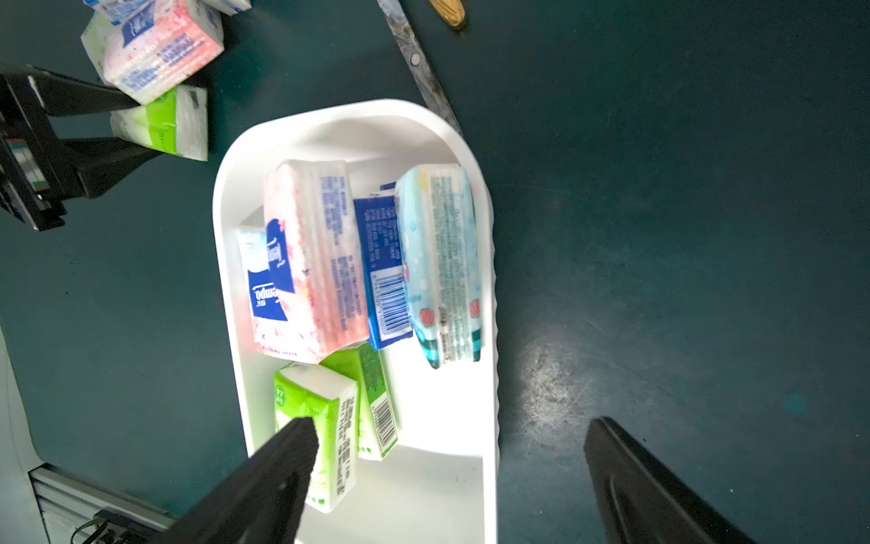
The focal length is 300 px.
If you crop this photo a little at a time from the top edge, which of the light green pack at pixel (358,363) or the light blue pack at pixel (433,191) gets cut off first?
=> the light blue pack
If you rotated this photo by 180 degrees, would the light green pack at pixel (358,363) be the lower of the two, compared with the light blue pack at pixel (433,191)?
=> no
